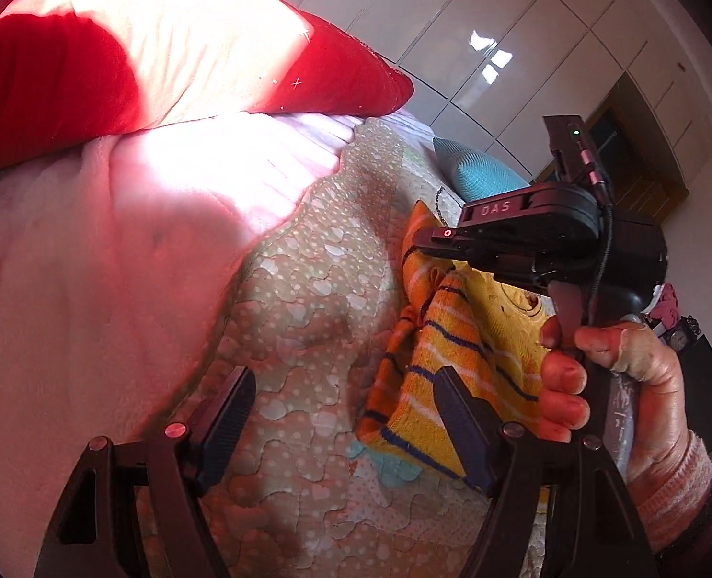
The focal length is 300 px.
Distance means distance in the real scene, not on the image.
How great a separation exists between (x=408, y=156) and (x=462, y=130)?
1603mm

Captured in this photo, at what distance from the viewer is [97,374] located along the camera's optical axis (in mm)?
86

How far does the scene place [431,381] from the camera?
150mm

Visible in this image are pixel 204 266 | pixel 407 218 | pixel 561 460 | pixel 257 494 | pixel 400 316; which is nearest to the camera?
pixel 561 460

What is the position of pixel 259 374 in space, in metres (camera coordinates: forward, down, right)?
(0.135, 0.042, -0.047)

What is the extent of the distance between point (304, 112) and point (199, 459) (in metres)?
0.525

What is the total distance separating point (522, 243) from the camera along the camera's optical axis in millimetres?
143

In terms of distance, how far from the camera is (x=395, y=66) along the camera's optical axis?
1.577 metres

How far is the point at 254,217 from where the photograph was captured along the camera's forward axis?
0.206m

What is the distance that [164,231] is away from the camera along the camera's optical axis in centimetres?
15.6

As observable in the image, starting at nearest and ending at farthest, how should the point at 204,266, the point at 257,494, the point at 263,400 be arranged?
1. the point at 257,494
2. the point at 263,400
3. the point at 204,266

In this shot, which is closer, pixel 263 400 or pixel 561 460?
pixel 561 460

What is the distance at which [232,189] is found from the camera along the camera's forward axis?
21.4 centimetres

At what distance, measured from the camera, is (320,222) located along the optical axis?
23.9 centimetres

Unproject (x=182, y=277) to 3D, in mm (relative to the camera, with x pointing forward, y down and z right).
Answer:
(147, -7, -98)

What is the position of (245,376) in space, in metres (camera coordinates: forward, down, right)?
(0.102, 0.033, -0.041)

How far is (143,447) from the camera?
0.059 meters

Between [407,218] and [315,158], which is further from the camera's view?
[407,218]

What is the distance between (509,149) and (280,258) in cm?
217.9

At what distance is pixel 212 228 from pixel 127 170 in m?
0.092

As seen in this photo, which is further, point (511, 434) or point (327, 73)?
point (327, 73)

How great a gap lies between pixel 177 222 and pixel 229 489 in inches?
6.36

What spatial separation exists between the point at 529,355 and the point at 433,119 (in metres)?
1.993
